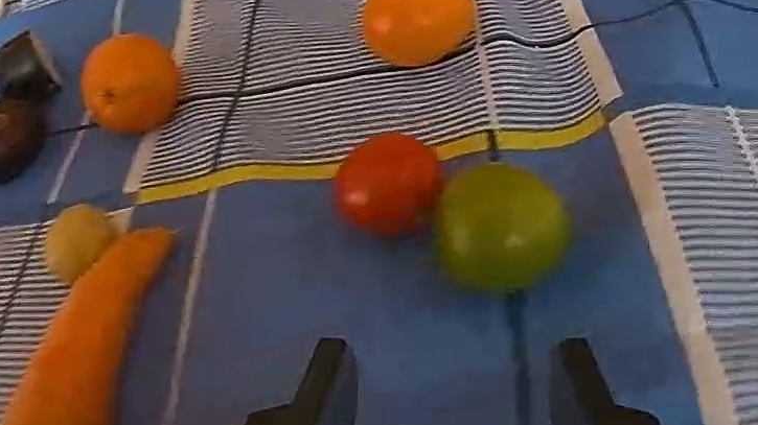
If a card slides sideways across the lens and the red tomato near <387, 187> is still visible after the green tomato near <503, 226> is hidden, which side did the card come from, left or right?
Right
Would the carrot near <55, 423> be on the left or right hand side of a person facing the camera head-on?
Right
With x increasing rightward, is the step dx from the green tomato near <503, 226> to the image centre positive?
No
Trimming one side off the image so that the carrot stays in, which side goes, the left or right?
Right
